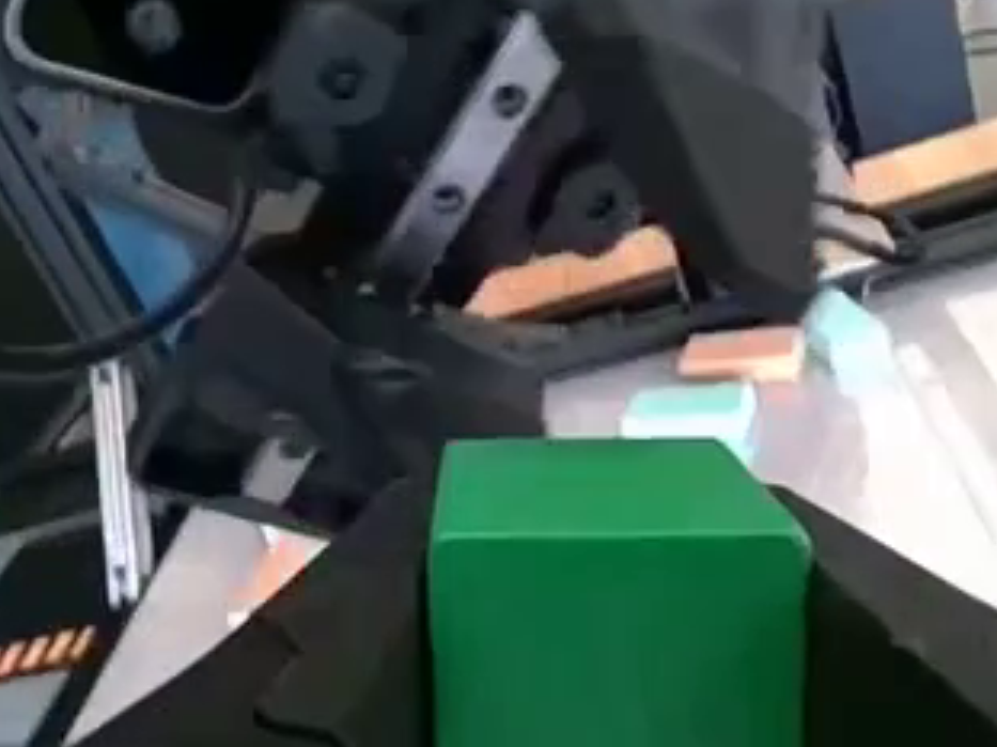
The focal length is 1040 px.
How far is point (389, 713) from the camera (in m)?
0.07
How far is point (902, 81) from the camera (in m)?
2.24
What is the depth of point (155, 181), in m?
0.60
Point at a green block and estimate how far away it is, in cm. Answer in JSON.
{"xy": [617, 559], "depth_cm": 7.9}
